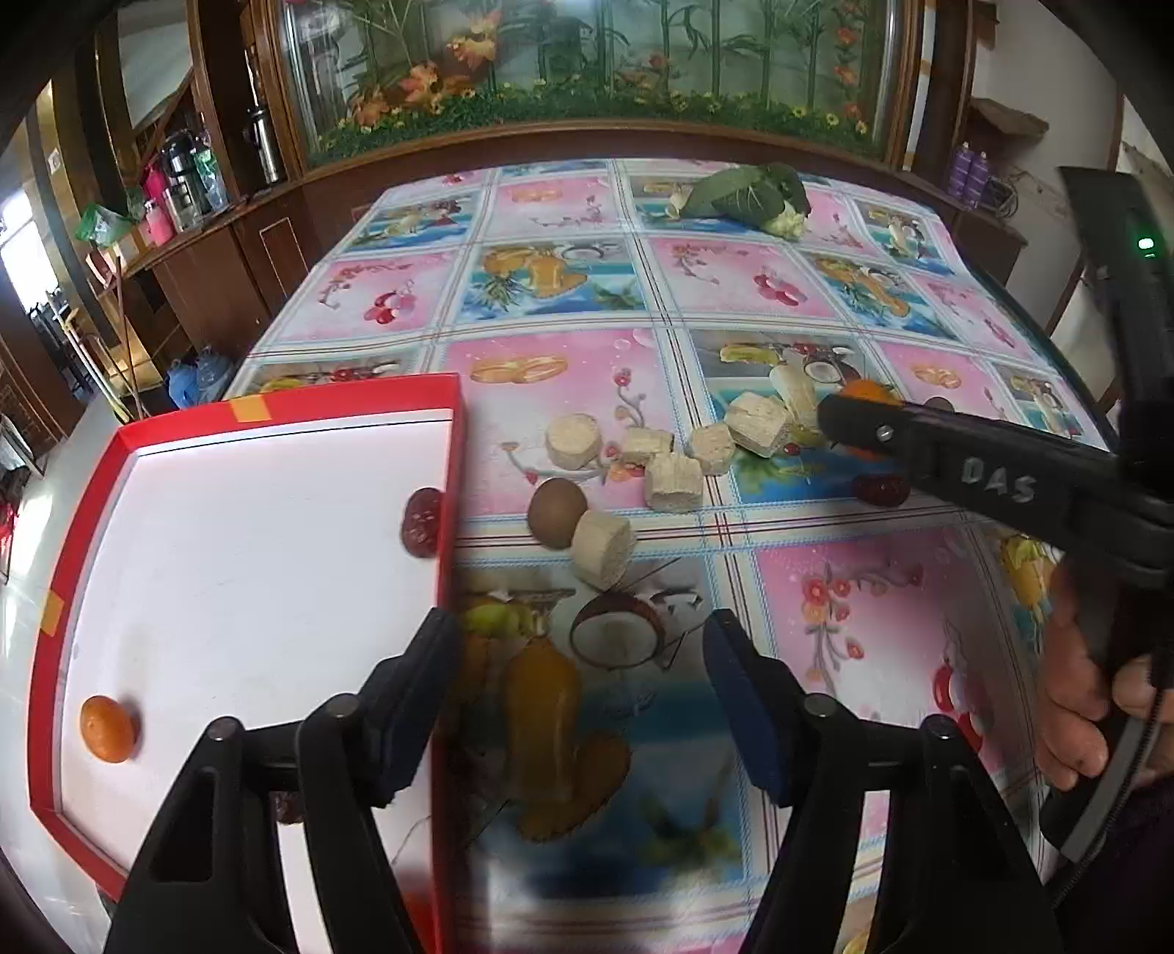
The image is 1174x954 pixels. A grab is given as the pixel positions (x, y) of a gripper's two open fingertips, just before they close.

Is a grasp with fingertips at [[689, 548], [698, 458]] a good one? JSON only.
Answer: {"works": true}

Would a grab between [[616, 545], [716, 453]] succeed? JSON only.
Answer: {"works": false, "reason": "blocked"}

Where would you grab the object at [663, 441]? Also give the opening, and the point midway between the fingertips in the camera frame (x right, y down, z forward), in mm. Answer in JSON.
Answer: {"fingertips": [[595, 473], [720, 485]], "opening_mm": 54, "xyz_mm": [32, -8, 190]}

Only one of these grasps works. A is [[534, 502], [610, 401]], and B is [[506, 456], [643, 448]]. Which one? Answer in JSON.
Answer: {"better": "A", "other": "blocked"}

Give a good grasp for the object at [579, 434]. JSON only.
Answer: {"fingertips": [[536, 462], [608, 432]]}

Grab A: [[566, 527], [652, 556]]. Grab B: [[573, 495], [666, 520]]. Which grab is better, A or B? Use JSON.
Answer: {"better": "A", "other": "misses"}

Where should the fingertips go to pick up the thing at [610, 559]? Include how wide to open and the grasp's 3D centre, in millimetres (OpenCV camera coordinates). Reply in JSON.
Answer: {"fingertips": [[549, 548], [655, 573]], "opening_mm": 41, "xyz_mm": [7, 24, 169]}

